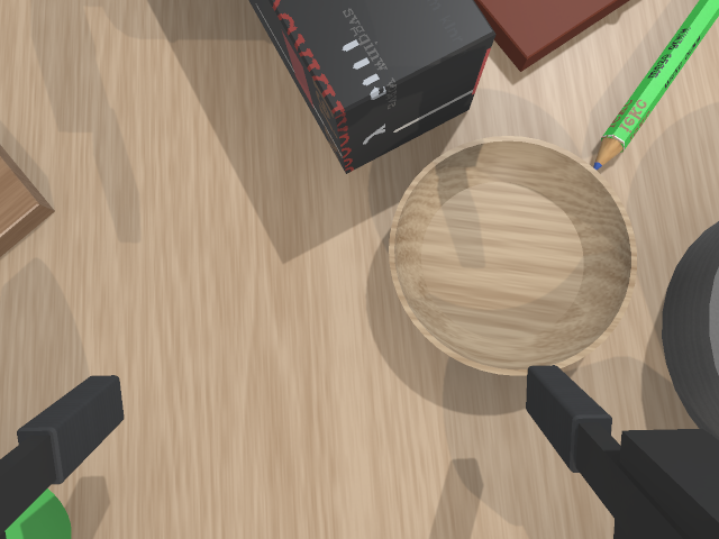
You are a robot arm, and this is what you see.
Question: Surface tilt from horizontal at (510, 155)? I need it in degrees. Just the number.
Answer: 54

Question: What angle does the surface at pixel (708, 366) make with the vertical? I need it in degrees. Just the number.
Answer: 0

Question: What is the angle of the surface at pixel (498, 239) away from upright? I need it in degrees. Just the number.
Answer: 90

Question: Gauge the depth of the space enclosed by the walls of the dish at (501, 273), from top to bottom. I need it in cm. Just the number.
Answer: 1.2

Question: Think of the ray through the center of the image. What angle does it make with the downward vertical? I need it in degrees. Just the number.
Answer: 10

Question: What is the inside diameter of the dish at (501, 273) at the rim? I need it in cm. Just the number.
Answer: 7.3

